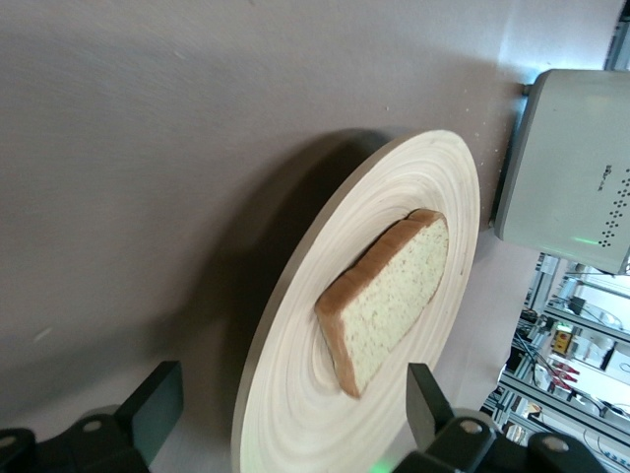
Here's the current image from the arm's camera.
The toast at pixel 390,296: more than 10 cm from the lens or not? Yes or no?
Yes
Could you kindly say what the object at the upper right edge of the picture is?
It is a pale, box-shaped device with rounded corners and a pattern of small dark holes.
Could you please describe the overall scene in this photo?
A slice of bread with a brown crust rests on a pale, round plate with a swirled grain pattern, on a plain greyish-brown surface. Dark gripper fingers reach in from the bottom edge, and a pale box-shaped device with small holes stands at the right. Beyond it is a cluttered background with metal framing and various equipment.
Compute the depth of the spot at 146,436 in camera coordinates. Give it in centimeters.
About 12.1 cm
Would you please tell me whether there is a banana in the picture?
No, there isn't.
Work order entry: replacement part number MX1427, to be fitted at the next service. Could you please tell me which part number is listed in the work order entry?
The part number listed is MX1427.
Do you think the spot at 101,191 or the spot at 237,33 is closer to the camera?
The spot at 101,191
